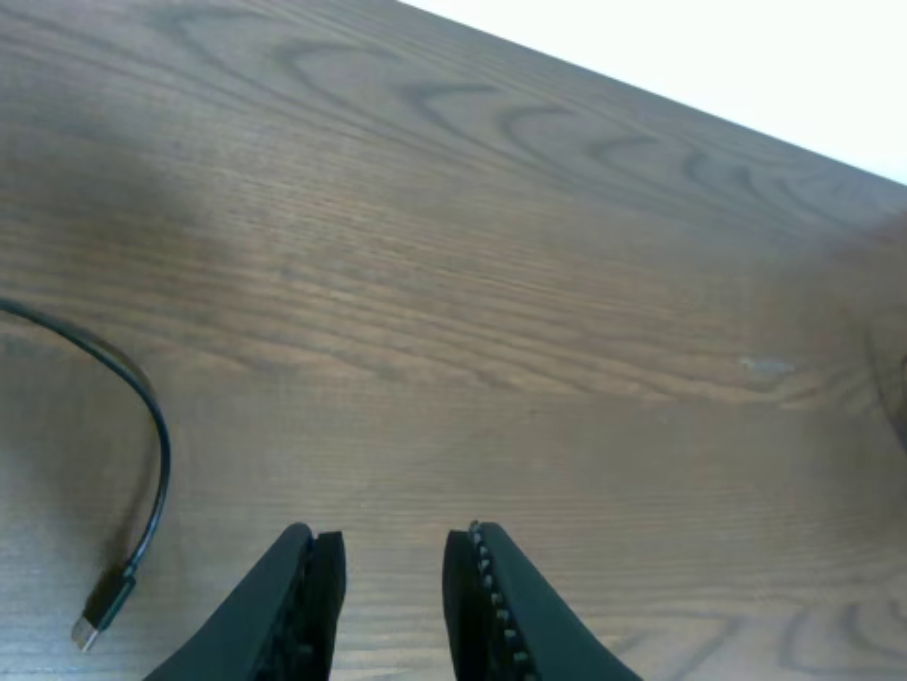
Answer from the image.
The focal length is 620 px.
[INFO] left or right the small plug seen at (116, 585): left
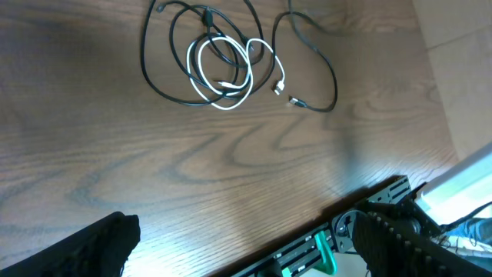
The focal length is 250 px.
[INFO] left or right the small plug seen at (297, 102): right
